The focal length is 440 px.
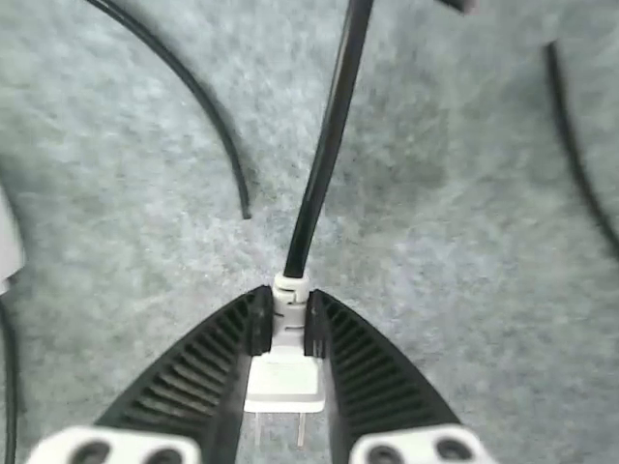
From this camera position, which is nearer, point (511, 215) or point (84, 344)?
point (511, 215)

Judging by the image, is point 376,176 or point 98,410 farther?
point 98,410

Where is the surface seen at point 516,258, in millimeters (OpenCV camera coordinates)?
(77, 11, 161)

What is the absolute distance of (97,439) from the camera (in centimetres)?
7.2

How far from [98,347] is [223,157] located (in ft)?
0.325

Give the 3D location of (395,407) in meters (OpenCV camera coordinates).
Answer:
(0.017, 0.035, 0.085)

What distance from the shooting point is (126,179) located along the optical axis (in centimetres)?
16.9

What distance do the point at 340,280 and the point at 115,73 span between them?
113 millimetres

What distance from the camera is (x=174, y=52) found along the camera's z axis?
0.502 ft

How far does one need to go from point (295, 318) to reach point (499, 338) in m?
0.089

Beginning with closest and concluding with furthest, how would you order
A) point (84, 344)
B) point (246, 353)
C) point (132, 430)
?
point (132, 430) → point (246, 353) → point (84, 344)

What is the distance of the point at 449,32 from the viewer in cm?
14.3

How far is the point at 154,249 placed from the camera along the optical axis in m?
0.174

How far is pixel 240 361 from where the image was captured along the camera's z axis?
0.330 feet

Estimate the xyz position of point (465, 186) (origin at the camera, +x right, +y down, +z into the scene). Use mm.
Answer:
(57, -15, 155)

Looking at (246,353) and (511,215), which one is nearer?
(246,353)

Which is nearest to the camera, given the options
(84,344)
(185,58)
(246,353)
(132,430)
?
(132,430)

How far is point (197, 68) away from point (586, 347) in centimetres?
17.8

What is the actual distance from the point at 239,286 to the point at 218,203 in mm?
34

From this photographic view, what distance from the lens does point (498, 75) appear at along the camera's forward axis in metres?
0.145

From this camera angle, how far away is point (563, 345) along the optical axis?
0.169 metres

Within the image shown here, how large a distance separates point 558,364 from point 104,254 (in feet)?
0.606

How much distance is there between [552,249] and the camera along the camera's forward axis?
159mm
